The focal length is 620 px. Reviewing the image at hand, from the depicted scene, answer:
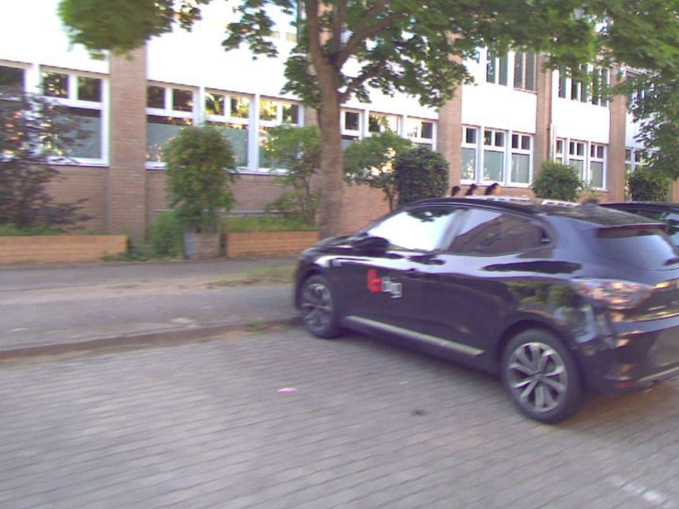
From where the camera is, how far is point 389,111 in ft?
67.5

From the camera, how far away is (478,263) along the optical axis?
4596 millimetres

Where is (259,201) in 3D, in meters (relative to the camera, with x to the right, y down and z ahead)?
(-2.25, -1.49, 18.15)

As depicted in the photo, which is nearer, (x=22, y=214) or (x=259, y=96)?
(x=22, y=214)

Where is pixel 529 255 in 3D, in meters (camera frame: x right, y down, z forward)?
(1.33, 0.01, 4.26)

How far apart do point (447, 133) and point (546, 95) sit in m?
5.89

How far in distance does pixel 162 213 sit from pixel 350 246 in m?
8.57

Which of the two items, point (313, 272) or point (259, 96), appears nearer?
point (313, 272)

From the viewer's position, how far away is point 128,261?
36.9 ft

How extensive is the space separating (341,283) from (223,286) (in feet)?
9.25

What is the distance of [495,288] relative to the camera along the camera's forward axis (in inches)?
175

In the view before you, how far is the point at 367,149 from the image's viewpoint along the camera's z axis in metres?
16.1

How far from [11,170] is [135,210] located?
419cm

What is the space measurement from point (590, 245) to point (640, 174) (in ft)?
63.3

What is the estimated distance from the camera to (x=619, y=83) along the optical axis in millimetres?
16064

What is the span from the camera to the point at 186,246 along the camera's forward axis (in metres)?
12.2

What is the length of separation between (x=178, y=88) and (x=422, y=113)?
837 cm

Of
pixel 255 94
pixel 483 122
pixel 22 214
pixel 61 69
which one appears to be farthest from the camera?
pixel 483 122

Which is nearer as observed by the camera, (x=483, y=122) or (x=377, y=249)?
(x=377, y=249)

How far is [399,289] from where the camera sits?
206 inches

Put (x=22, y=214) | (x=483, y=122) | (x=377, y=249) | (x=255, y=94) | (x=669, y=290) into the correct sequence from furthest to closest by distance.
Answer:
(x=483, y=122) → (x=255, y=94) → (x=22, y=214) → (x=377, y=249) → (x=669, y=290)

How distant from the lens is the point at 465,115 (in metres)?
22.5

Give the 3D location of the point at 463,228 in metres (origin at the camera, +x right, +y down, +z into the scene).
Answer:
(0.97, -0.19, 4.79)
